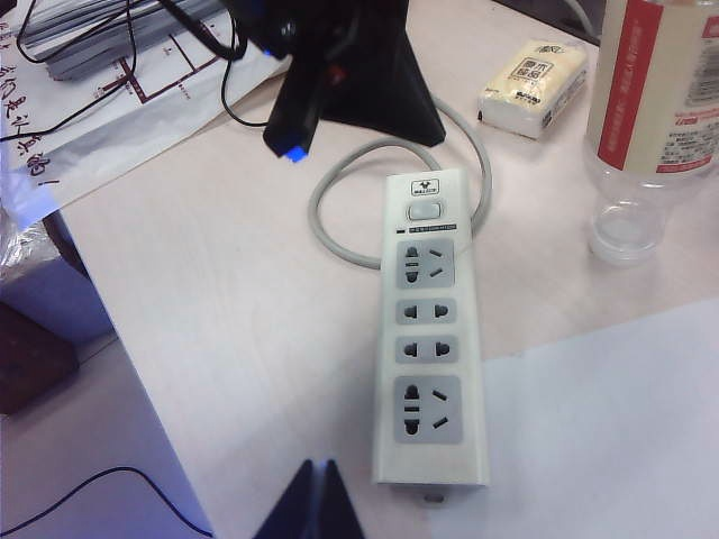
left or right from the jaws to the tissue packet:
right
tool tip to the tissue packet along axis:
352 millimetres
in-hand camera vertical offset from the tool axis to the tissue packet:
up 4 millimetres
